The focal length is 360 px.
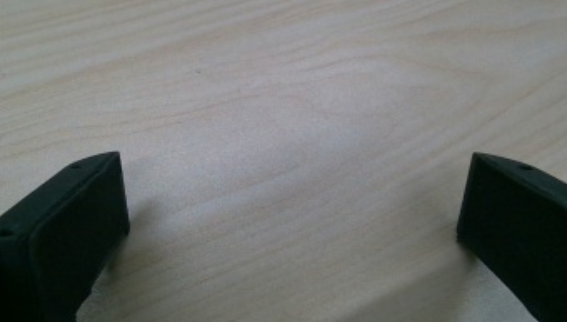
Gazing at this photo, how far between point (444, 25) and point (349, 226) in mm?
86

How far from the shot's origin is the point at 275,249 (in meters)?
0.099

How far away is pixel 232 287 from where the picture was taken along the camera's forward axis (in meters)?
0.094

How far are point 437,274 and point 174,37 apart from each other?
0.371 feet

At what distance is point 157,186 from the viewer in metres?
0.104

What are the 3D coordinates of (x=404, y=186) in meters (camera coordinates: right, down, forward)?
(0.035, 0.007, 0.109)

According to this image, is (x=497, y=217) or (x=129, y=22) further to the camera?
(x=129, y=22)

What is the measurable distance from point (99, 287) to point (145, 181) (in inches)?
1.21

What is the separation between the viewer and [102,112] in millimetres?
113

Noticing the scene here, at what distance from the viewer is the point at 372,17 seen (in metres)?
0.136

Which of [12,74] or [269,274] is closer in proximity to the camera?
[269,274]

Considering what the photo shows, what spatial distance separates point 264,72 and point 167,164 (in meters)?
0.045

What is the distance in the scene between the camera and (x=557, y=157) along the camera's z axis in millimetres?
116

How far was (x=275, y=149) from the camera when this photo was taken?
111mm

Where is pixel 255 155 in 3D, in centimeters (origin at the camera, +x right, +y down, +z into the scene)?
(-0.9, -0.2, 11.0)

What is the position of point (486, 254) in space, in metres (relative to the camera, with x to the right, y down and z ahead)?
(0.046, 0.021, 0.085)

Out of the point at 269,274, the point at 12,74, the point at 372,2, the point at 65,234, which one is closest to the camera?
the point at 65,234

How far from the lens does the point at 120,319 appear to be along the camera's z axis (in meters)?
0.089

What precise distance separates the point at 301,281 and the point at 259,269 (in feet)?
0.037

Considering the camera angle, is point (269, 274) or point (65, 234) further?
point (269, 274)

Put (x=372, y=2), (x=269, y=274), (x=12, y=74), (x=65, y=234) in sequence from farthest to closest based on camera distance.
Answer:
(x=372, y=2) → (x=12, y=74) → (x=269, y=274) → (x=65, y=234)

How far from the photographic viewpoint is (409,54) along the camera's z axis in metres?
0.130

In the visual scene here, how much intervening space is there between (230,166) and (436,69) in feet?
0.258
